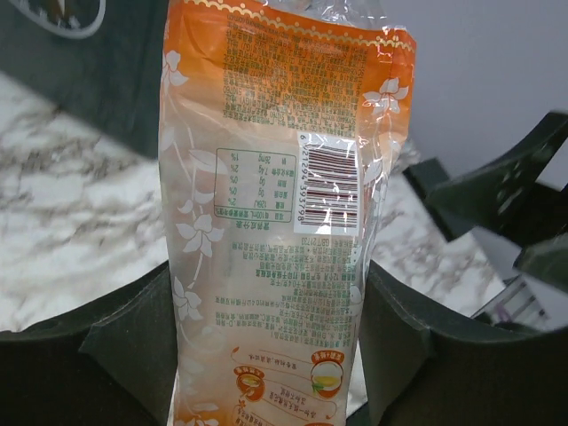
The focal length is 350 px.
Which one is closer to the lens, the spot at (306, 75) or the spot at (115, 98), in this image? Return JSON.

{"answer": "spot at (306, 75)"}

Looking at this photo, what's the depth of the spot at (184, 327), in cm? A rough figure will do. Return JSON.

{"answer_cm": 11}

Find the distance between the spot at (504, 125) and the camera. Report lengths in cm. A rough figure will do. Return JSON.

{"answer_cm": 63}

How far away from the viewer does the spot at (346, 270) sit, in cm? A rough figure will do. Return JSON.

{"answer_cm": 11}

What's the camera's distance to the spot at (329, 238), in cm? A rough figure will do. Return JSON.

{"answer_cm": 11}

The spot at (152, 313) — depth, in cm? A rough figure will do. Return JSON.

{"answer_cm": 10}

